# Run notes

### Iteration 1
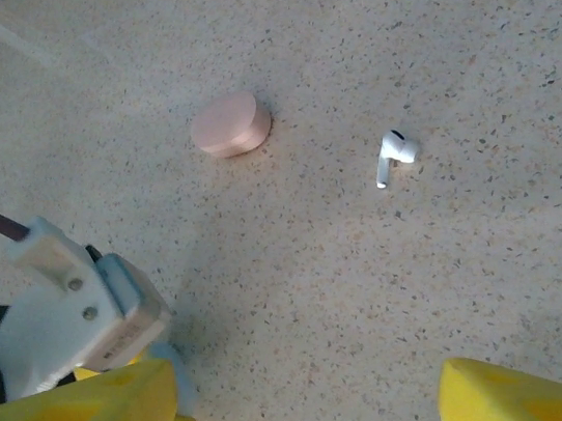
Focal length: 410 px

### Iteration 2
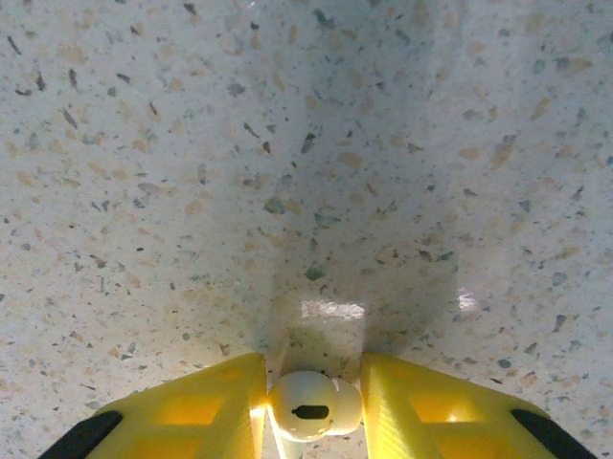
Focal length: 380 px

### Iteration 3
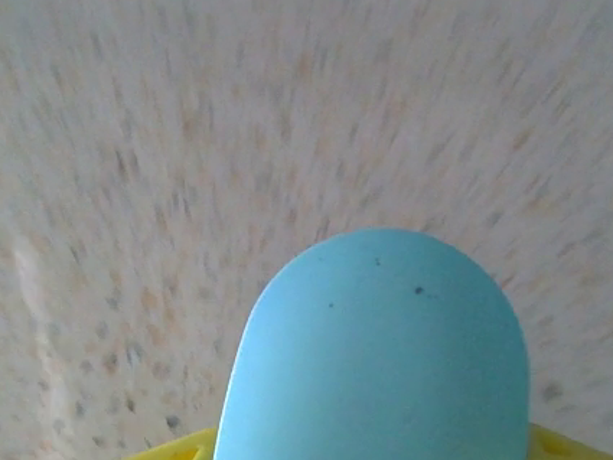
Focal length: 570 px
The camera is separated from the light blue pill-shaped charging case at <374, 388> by 3 inches.
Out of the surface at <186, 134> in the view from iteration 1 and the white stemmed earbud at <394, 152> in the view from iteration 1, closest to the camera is the white stemmed earbud at <394, 152> in the view from iteration 1.
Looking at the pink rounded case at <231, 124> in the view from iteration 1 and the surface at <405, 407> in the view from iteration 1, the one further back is the pink rounded case at <231, 124> in the view from iteration 1.
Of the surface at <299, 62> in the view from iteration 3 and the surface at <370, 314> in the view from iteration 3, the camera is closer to the surface at <370, 314> in the view from iteration 3.
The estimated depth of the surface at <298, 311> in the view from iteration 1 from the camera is 10 inches.
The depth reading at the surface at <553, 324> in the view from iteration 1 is 7 inches.
